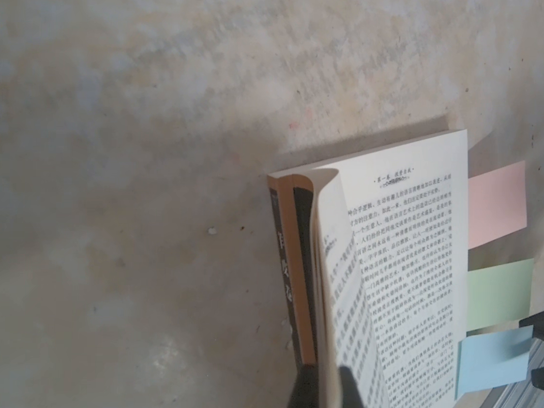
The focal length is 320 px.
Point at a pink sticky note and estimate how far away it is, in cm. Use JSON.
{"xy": [499, 188], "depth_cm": 24.3}
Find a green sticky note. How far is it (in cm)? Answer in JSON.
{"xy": [499, 286], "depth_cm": 25.2}
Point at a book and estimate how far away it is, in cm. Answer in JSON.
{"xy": [370, 212], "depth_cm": 17.7}
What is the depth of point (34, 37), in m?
0.104
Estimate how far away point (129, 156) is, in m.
0.124
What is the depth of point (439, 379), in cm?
23.8
